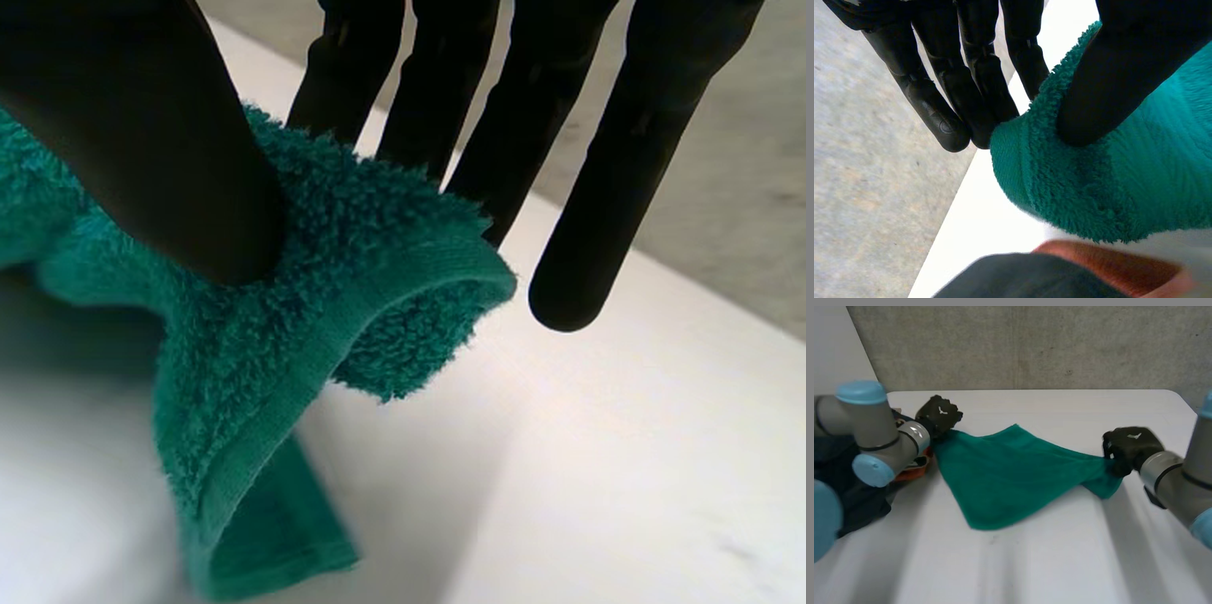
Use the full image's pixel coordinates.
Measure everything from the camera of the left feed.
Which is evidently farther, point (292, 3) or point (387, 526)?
point (292, 3)

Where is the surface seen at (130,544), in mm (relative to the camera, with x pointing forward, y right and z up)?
(186, -83, -74)

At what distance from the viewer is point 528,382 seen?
0.35 m

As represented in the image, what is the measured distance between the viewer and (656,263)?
0.64 m

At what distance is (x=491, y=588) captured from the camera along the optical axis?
0.732 ft

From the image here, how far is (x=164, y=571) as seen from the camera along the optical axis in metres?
0.18

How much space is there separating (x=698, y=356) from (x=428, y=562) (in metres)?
0.34

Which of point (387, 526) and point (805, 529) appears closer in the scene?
point (387, 526)

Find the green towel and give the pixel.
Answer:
[267,346]

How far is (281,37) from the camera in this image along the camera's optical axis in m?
0.72

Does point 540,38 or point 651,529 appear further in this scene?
point 651,529

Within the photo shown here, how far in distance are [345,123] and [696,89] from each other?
7.1 cm

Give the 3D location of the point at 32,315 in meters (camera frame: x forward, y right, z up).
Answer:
(0.231, -0.142, -0.005)

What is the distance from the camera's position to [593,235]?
0.13m

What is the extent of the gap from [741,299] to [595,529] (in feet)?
1.49

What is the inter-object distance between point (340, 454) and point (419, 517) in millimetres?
39

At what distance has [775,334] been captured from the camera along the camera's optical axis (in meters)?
0.61

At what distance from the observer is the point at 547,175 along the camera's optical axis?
657 mm
